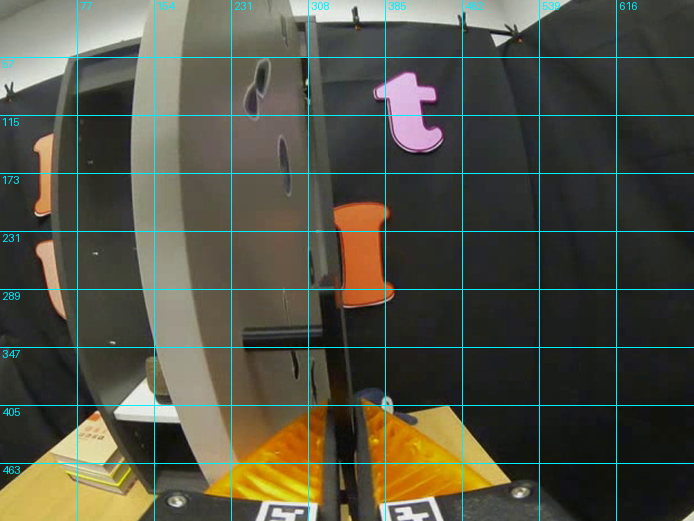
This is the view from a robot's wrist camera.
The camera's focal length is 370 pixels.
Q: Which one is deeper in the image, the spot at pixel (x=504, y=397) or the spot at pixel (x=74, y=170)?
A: the spot at pixel (x=504, y=397)
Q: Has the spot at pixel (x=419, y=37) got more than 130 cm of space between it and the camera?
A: no
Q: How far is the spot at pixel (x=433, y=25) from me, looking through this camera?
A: approx. 89.4 cm
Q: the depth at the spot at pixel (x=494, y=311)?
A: approx. 97.0 cm
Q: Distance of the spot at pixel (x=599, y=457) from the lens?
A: approx. 74.8 cm
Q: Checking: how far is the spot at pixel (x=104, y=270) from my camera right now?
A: approx. 47.2 cm
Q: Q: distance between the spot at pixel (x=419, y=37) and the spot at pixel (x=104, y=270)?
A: approx. 106.8 cm
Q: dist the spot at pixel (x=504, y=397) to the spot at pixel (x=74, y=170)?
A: approx. 122.9 cm
